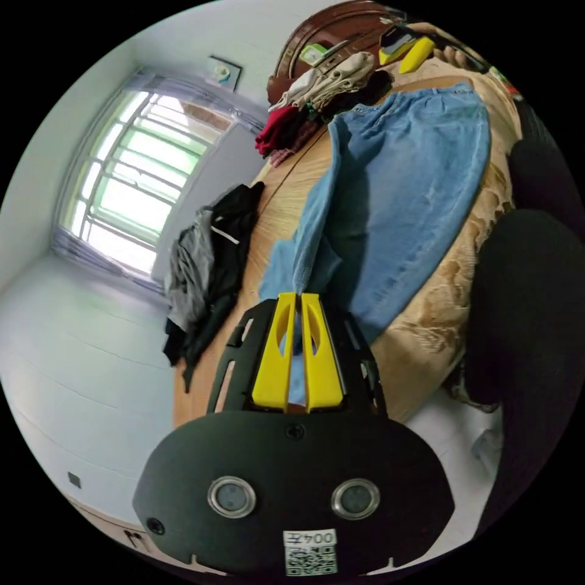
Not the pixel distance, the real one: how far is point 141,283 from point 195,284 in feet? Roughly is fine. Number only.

9

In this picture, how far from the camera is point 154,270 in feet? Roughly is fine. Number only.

8

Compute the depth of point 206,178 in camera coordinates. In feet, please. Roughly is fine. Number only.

7

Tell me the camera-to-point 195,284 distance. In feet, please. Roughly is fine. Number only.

3

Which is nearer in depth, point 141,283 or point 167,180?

point 167,180

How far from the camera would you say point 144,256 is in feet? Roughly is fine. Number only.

8

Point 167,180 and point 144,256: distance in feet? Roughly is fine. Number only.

5

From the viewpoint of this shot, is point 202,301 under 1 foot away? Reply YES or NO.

NO

